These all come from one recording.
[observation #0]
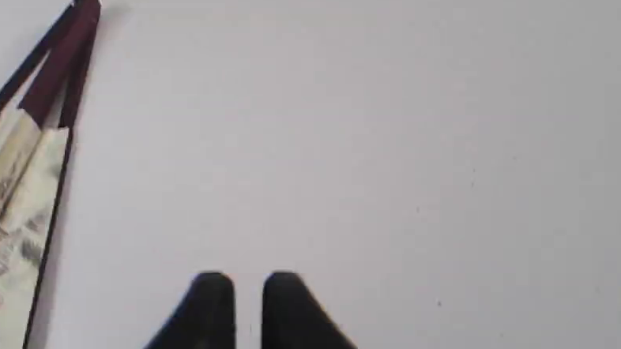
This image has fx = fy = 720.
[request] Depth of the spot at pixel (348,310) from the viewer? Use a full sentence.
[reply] The z-distance from the camera to the spot at pixel (348,310) is 15.0 inches.
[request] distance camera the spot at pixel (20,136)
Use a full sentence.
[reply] The spot at pixel (20,136) sits 18.1 inches from the camera.
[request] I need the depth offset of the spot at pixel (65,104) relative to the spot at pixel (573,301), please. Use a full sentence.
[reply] The camera's distance to the spot at pixel (65,104) is greater than its distance to the spot at pixel (573,301) by 4.2 inches.
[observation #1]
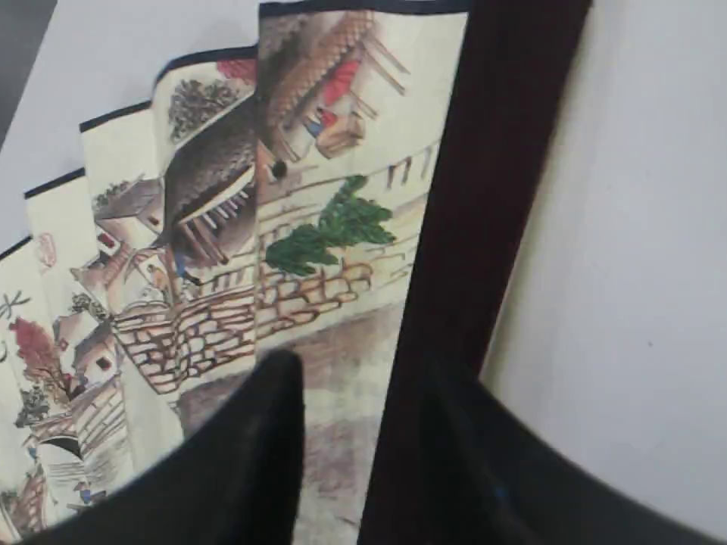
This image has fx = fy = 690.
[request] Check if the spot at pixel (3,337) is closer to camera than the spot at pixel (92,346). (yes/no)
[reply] no
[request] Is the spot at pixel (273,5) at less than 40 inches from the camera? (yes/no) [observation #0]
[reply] yes
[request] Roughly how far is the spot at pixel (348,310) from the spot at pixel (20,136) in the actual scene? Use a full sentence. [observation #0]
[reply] The segment joining the spot at pixel (348,310) and the spot at pixel (20,136) has a length of 9.7 inches.
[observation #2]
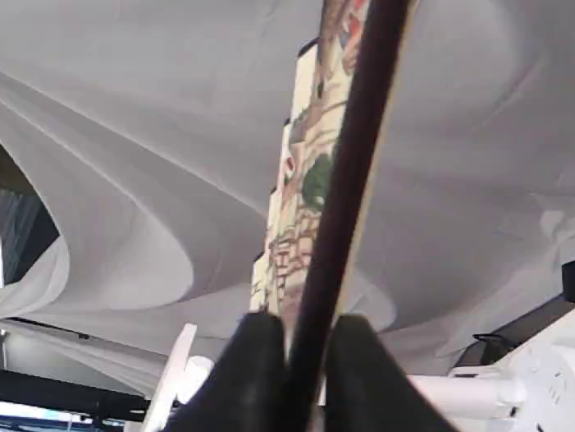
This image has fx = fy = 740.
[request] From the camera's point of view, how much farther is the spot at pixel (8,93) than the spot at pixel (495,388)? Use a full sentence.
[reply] Relative to the spot at pixel (495,388), the spot at pixel (8,93) is further back by 45.9 inches.
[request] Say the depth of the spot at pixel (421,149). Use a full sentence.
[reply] Relative to the camera, the spot at pixel (421,149) sits at a depth of 66.0 inches.
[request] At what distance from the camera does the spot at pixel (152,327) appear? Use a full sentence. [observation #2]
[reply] The spot at pixel (152,327) appears at a camera distance of 104.2 inches.
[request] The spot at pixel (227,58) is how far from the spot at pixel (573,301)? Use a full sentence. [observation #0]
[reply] A string stretched from the spot at pixel (573,301) to the spot at pixel (227,58) would measure 10.9 inches.
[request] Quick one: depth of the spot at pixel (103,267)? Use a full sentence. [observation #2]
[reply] The depth of the spot at pixel (103,267) is 92.9 inches.
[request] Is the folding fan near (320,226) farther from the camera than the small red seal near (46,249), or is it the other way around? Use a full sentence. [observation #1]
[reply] Between the folding fan near (320,226) and the small red seal near (46,249), the greater distance from the camera belongs to the small red seal.
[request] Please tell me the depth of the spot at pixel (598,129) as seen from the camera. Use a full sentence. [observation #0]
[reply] From where the picture was taken, the spot at pixel (598,129) is about 17.9 inches away.
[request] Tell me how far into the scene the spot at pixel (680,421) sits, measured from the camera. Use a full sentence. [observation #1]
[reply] The distance from the camera to the spot at pixel (680,421) is 5.3 inches.
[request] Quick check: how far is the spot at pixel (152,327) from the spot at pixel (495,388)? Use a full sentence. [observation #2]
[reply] A string stretched from the spot at pixel (152,327) to the spot at pixel (495,388) would measure 84.3 inches.
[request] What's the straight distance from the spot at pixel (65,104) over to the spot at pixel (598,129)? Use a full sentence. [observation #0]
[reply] The distance of the spot at pixel (65,104) from the spot at pixel (598,129) is about 13.7 inches.
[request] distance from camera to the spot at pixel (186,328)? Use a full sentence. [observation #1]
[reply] The distance between the lens and the spot at pixel (186,328) is 8.7 inches.
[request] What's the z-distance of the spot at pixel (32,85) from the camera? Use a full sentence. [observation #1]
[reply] The spot at pixel (32,85) is at a depth of 12.0 inches.
